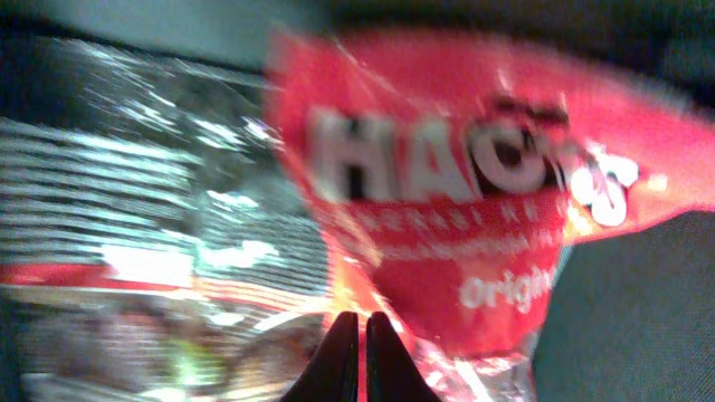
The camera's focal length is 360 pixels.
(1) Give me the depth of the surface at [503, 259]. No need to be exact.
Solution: 13 centimetres.
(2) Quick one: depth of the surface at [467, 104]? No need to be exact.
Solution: 12 centimetres.
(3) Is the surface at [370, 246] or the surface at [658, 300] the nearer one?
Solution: The surface at [370, 246].
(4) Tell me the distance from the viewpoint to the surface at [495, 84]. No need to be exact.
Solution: 12 centimetres.
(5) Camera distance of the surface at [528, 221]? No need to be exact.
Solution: 13 centimetres.
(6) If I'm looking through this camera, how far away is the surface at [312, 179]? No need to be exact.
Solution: 12 centimetres.
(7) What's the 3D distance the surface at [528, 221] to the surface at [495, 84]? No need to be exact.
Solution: 5 centimetres.
